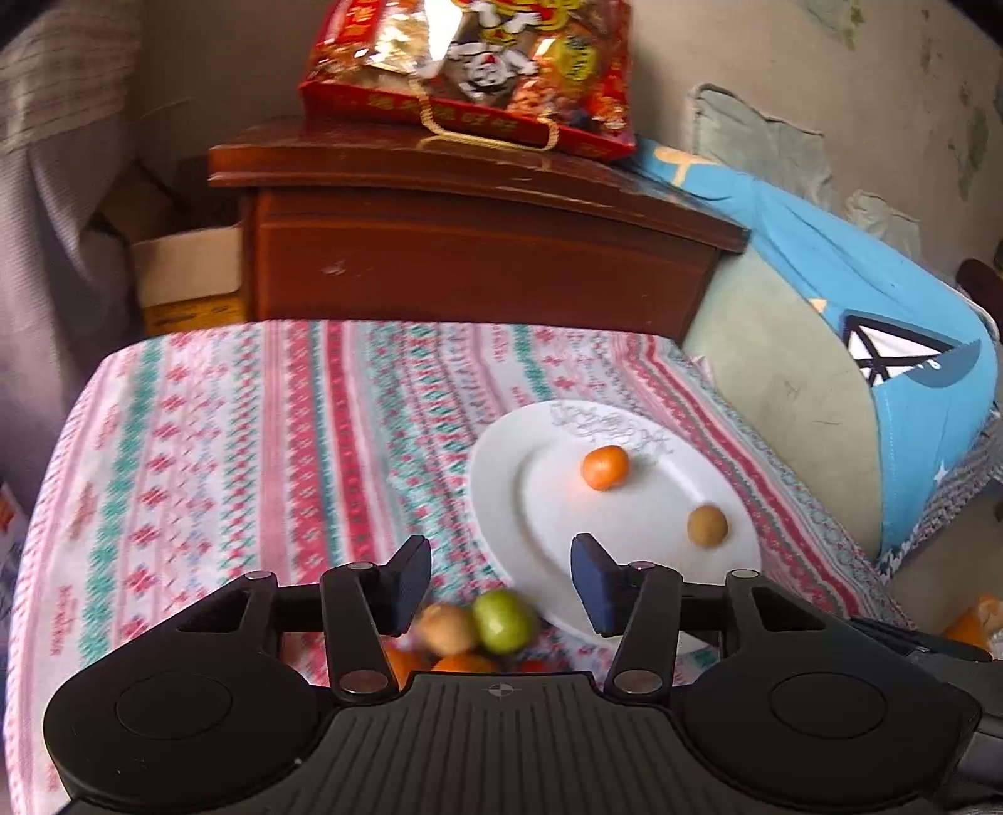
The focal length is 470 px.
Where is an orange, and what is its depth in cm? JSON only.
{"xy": [607, 465], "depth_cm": 30.0}
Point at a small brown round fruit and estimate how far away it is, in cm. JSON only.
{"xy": [708, 525], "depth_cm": 28.0}
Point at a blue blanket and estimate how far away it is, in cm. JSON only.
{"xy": [851, 284], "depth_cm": 31.6}
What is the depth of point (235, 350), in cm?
30.8
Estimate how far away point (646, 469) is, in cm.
33.7
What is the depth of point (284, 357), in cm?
32.6
